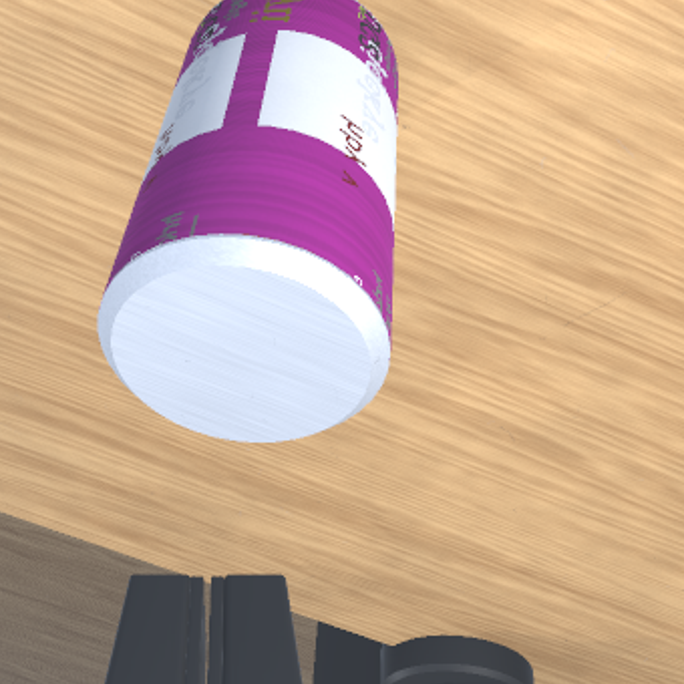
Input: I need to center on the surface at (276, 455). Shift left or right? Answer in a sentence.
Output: For alignment with the surface at (276, 455), the direction of travel is right.
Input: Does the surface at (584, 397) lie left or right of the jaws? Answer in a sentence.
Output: For alignment with the surface at (584, 397), the direction of travel is right.
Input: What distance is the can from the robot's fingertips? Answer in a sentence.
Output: Distance from the claw tips to the can is estimated at 9 centimetres.
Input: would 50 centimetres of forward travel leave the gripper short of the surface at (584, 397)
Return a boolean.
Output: False
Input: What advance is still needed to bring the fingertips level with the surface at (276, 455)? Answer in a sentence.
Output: In the pointing direction, the distance still to close between the jaws and the surface at (276, 455) is 25 centimetres.
